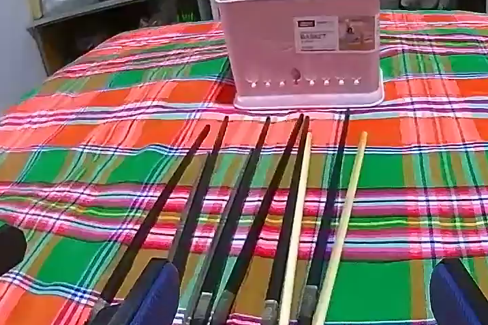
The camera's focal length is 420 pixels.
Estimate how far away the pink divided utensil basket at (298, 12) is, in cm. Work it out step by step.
Physical size: about 13.9 cm
Opposite edges: (224, 33), (378, 24)
Size in pixels = sqrt((378 - 224)^2 + (33 - 24)^2) = 154 px
Distance from the camera = focal length * physical size / size in pixels = 420 * 13.9 / 154 = 37.9 cm
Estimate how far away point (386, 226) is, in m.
0.26
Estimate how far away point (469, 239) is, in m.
0.24
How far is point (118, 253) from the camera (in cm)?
25.6
